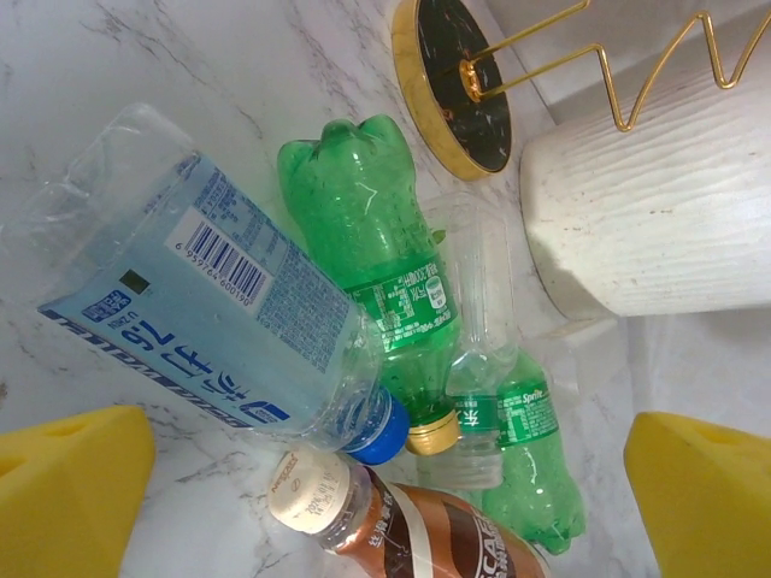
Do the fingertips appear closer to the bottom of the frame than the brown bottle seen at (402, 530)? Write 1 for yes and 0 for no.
0.
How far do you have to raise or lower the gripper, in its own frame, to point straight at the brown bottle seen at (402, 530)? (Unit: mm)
Move the gripper 113mm down.
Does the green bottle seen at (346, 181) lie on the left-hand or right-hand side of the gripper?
Left, I think.
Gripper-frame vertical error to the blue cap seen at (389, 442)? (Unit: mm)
The gripper should go 83mm down.
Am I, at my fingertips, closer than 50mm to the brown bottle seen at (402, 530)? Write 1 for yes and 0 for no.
0
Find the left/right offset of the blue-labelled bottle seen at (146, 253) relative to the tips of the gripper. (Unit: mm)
Should be 60mm left.
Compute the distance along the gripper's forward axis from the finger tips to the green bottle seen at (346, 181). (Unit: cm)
The green bottle seen at (346, 181) is 12.6cm ahead.
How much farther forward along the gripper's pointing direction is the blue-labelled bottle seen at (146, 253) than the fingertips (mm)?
About 36mm.
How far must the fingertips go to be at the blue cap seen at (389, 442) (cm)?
Around 11.1cm to the blue cap seen at (389, 442).
